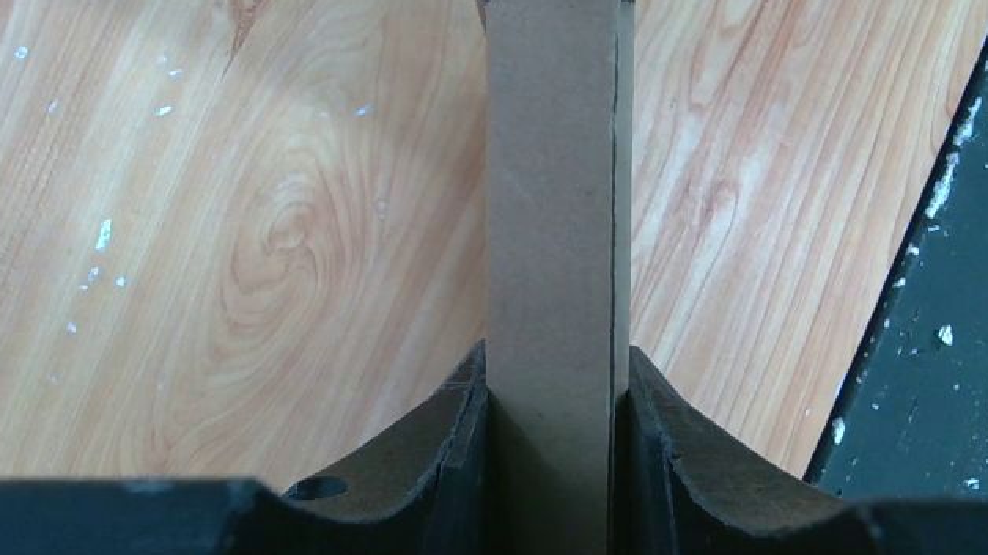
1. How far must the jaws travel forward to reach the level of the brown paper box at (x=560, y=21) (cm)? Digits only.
1.4
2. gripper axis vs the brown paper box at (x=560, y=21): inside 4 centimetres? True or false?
false
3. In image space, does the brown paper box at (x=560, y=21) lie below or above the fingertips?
above
